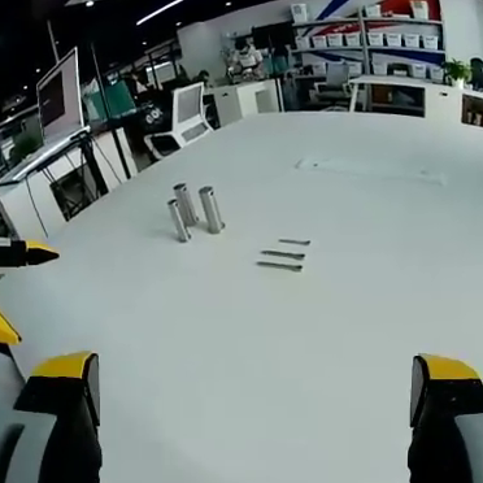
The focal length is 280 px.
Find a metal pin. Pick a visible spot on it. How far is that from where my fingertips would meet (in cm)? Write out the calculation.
Where the fingertips would meet: at (248, 362), depth ≈ 12.5 cm
Metal pin: at (208, 199), depth ≈ 36.3 cm
Forward = object depth − fingertip depth = 36.3 − 12.5 = 23.8 cm
Right of the fingertips ≈ -4.7 cm
Down from the fingertips ≈ -11.2 cm
Total distance = √(forward² + right² + down²) = √(23.8² + (-4.7)² + (-11.2)²) = 26.7 cm
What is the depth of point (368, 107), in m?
4.09
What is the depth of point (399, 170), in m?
0.45
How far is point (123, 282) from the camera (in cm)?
33.6
